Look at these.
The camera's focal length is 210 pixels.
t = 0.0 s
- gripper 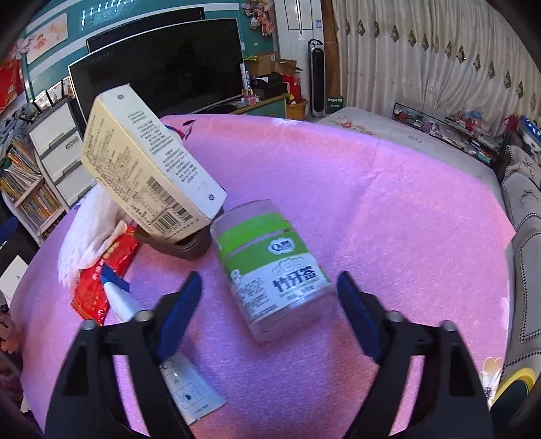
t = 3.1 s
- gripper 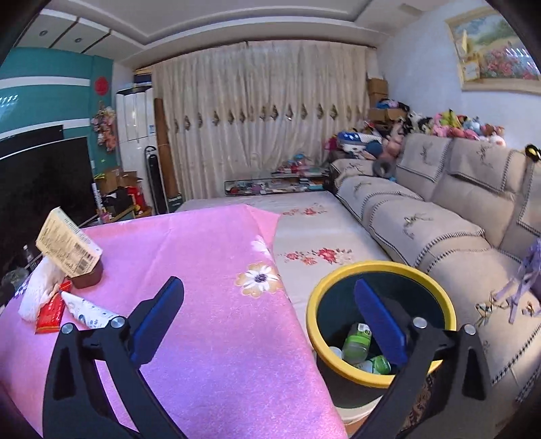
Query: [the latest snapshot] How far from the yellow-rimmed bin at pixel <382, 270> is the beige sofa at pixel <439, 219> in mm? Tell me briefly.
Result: About 870 millimetres apart.
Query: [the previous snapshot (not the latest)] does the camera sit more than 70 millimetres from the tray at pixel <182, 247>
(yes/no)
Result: yes
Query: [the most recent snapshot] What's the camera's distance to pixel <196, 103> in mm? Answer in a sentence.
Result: The depth is 2351 millimetres.
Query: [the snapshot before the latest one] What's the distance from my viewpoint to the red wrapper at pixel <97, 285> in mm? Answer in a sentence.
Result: The depth is 137 millimetres.
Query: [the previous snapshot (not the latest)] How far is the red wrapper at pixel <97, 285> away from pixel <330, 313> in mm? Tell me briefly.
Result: Estimated: 199 millimetres.
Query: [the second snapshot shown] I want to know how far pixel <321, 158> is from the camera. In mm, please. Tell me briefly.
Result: Close to 2648 millimetres.
